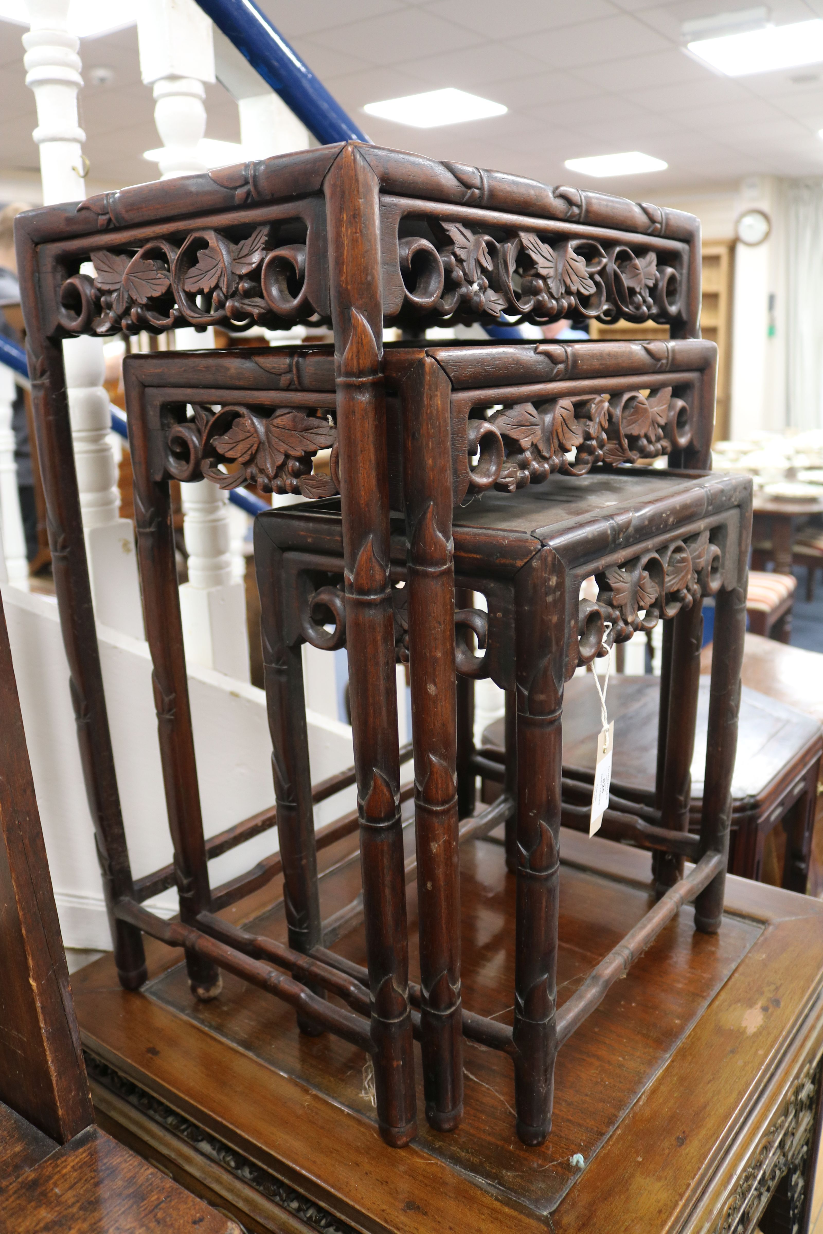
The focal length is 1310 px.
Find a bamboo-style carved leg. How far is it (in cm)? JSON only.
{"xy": [368, 627], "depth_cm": 86.5}
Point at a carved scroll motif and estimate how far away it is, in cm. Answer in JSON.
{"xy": [534, 278], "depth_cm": 94.6}
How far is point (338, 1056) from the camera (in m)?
1.096
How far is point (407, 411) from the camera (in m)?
0.839
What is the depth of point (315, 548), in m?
0.967
